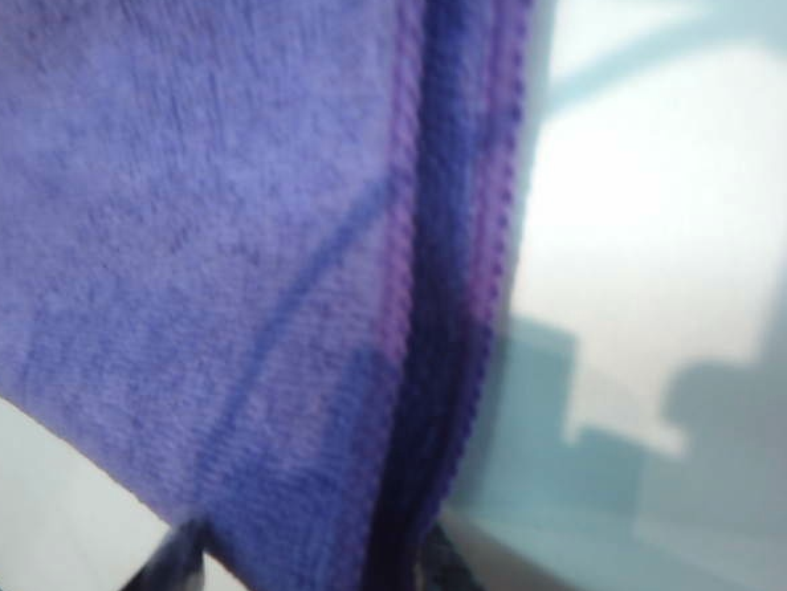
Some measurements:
Estimate the straight-line distance from the gripper tips to the cloth at (225,186). (in mm) A rough figure will do.

61 millimetres

